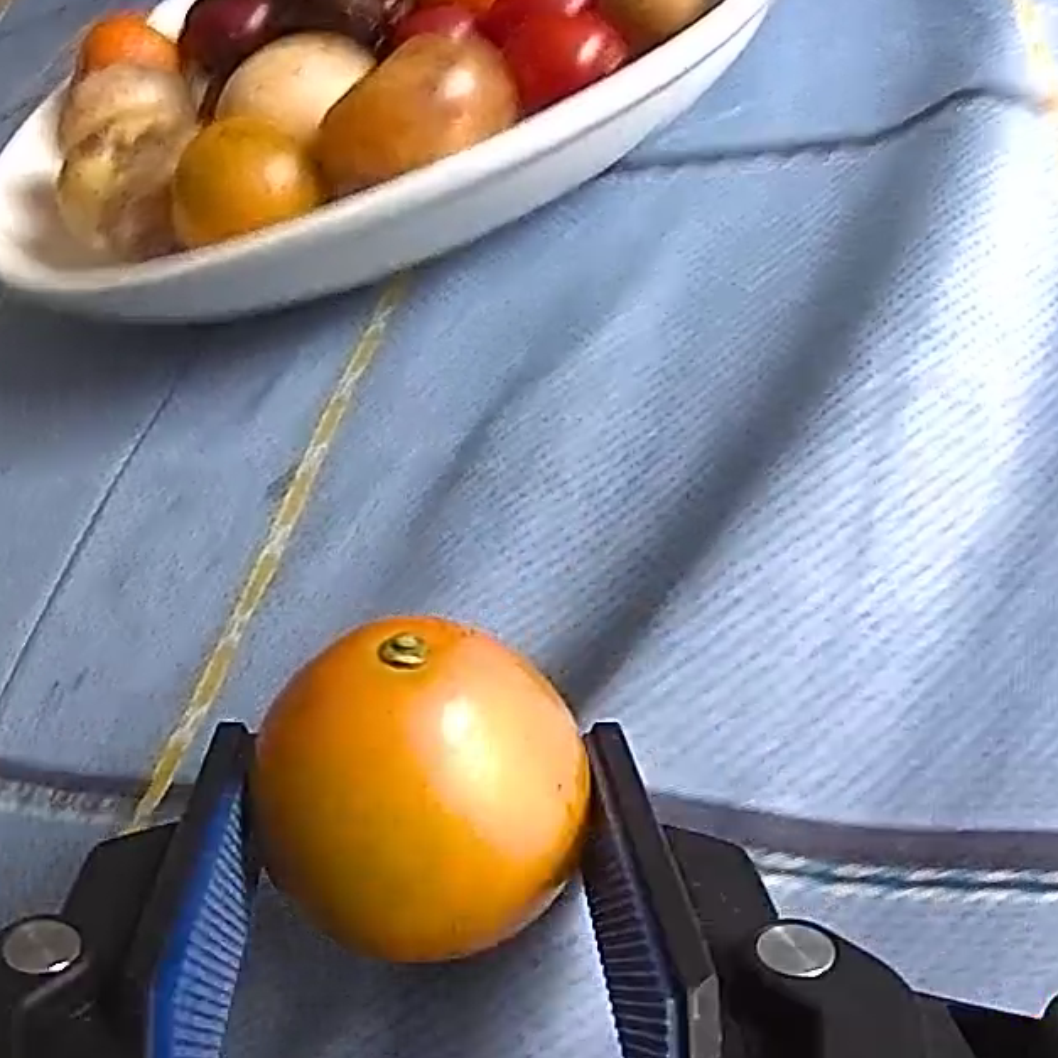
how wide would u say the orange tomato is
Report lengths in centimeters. 3.6 cm
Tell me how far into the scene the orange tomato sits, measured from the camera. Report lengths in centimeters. 9.8 cm
